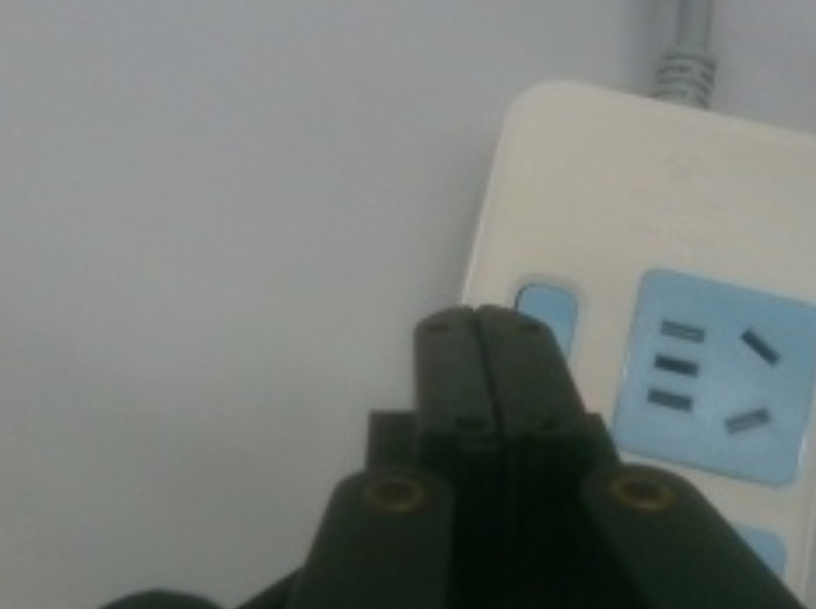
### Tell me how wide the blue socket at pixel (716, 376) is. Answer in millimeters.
34 millimeters

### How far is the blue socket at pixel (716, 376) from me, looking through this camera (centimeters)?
13.8 centimeters

